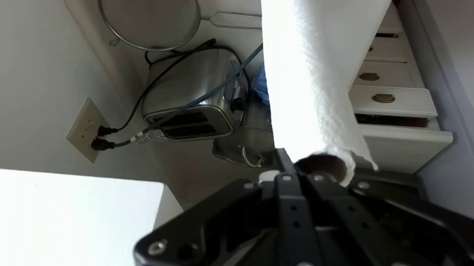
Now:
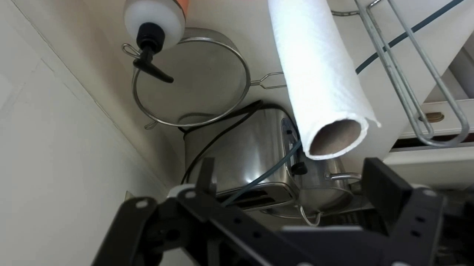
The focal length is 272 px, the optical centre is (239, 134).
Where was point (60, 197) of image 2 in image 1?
[22, 67]
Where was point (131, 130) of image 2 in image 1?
[97, 44]
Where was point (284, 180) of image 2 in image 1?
[221, 106]
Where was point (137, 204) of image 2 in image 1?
on the gripper
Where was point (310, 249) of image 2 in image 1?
on the gripper
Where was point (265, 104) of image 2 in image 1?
[219, 45]
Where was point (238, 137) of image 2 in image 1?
[190, 68]
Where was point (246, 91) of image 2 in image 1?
[198, 24]
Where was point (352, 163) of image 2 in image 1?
hidden
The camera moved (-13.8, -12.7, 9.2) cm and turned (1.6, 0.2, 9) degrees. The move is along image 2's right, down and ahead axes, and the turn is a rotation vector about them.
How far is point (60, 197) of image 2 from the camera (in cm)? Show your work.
Same point in image 1: (22, 67)
Lens distortion: small
Without the rotation = (22, 67) rotated by (-1.6, -0.2, -9) degrees = (14, 109)
Disparity in y = 109 − 197 = -88 px
Pixels from centre = 109 − 134 = -25 px
Depth = (focal length × move down − pixels from centre × move ahead) ÷ disparity = (272 × (-12.7) − (-25) × 9.2) ÷ (-88) = (-3454.4 − (-230)) ÷ (-88) = -3224.4 ÷ (-88) = 36.6 cm
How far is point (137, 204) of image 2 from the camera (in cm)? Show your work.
Same point in image 1: it moves with the camera, so can't triangulate
Estimated depth ≈ 10.5 cm
